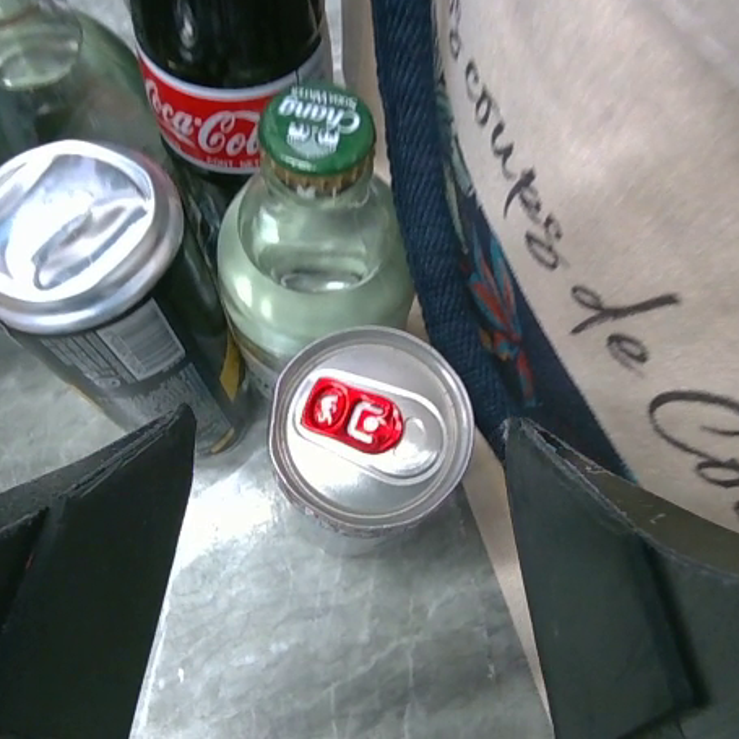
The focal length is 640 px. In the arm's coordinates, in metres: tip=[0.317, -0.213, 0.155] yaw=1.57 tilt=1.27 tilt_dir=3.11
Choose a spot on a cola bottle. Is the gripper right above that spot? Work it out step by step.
Cola bottle: pixel (231, 31)
Where the gripper would land: (346, 437)
Offset right in the image ≈ -0.034 m
Offset up in the image ≈ 0.099 m
Image right, in the arm's axes = (cos(yaw), sin(yaw)) = (cos(1.57), sin(1.57)) = (0.001, 1.000)
Image up, in the arm's axes = (-sin(yaw), cos(yaw)) = (-1.000, 0.001)
Move = offset right × image right + offset up × image up = -0.034 × (0.001, 1.000) + 0.099 × (-1.000, 0.001) = (-0.099, -0.034) m
Target = tip + move = (0.317, -0.213) + (-0.099, -0.034) = (0.218, -0.247) m
Distance to move = √((-0.099)² + (-0.034)²) = 0.105 m
Lined up (within 0.02 m)? 0.105 ≥ 0.02, so no
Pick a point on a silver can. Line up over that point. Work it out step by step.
Silver can: pixel (371, 426)
Where the gripper would land: (346, 437)
Offset right in the image ≈ 0.006 m
Offset up in the image ≈ 0.003 m
Image right, in the arm's axes = (cos(yaw), sin(yaw)) = (cos(1.57), sin(1.57)) = (0.001, 1.000)
Image up, in the arm's axes = (-sin(yaw), cos(yaw)) = (-1.000, 0.001)
Move = offset right × image right + offset up × image up = 0.006 × (0.001, 1.000) + 0.003 × (-1.000, 0.001) = (-0.003, 0.006) m
Target = tip + move = (0.317, -0.213) + (-0.003, 0.006) = (0.314, -0.207) m
Distance to move = √((-0.003)² + 0.006²) = 0.007 m
Lined up to begin with (within 0.02 m)? 0.007 < 0.02, so yes
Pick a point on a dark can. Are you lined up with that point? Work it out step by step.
Dark can: pixel (75, 250)
Where the gripper would land: (346, 437)
Offset right in the image ≈ -0.066 m
Offset up in the image ≈ 0.039 m
Image right, in the arm's axes = (cos(yaw), sin(yaw)) = (cos(1.57), sin(1.57)) = (0.001, 1.000)
Image up, in the arm's axes = (-sin(yaw), cos(yaw)) = (-1.000, 0.001)
Move = offset right × image right + offset up × image up = -0.066 × (0.001, 1.000) + 0.039 × (-1.000, 0.001) = (-0.039, -0.066) m
Target = tip + move = (0.317, -0.213) + (-0.039, -0.066) = (0.278, -0.279) m
Distance to move = √((-0.039)² + (-0.066)²) = 0.077 m
Lined up (within 0.02 m)? 0.077 ≥ 0.02, so no
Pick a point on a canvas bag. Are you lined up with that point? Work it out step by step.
Canvas bag: pixel (660, 276)
Where the gripper would land: (346, 437)
Offset right in the image ≈ 0.045 m
Offset up in the image ≈ 0.010 m
Image right, in the arm's axes = (cos(yaw), sin(yaw)) = (cos(1.57), sin(1.57)) = (0.001, 1.000)
Image up, in the arm's axes = (-sin(yaw), cos(yaw)) = (-1.000, 0.001)
Move = offset right × image right + offset up × image up = 0.045 × (0.001, 1.000) + 0.010 × (-1.000, 0.001) = (-0.010, 0.045) m
Target = tip + move = (0.317, -0.213) + (-0.010, 0.045) = (0.307, -0.168) m
Distance to move = √((-0.010)² + 0.045²) = 0.046 m
Lined up (within 0.02 m)? 0.046 ≥ 0.02, so no
